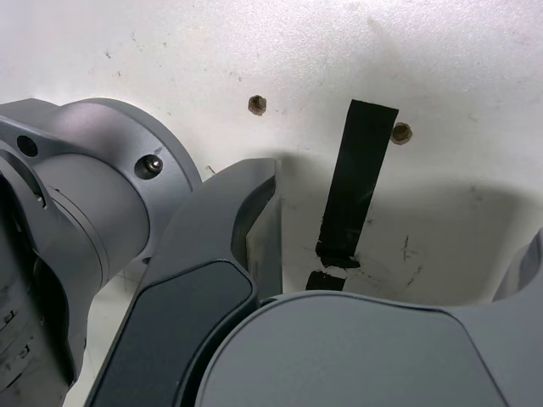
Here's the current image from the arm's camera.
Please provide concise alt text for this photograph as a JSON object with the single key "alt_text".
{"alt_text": "Grey robotic gripper parts above a scuffed white surface with small holes and a dark strip."}
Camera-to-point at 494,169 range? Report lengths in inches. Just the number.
5.2
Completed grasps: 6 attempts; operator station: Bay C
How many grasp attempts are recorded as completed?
Six grasp attempts are recorded as completed.
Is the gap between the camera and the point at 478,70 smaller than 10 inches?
yes
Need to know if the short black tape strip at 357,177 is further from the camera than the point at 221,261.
yes
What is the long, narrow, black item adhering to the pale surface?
A strip of black tape
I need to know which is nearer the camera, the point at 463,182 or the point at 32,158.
point at 463,182
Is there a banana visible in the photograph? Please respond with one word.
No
